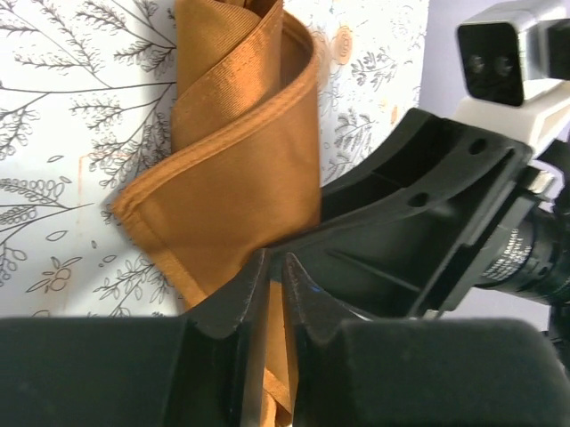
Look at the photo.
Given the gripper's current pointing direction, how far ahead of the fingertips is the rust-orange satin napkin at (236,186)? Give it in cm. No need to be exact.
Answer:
2 centimetres.
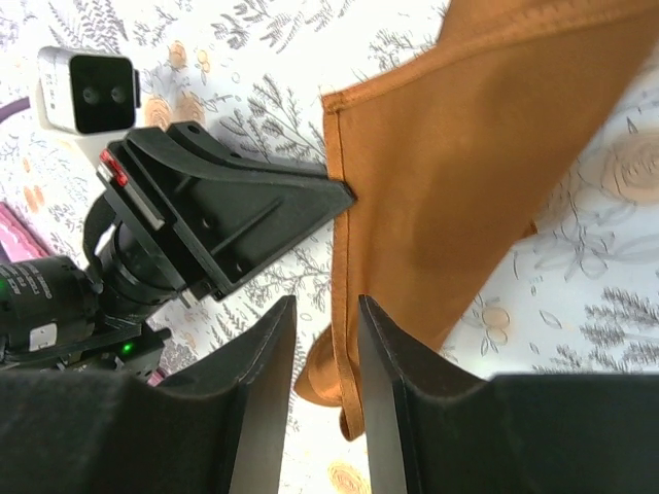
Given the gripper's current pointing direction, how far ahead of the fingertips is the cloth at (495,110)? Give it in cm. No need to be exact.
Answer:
5 centimetres.
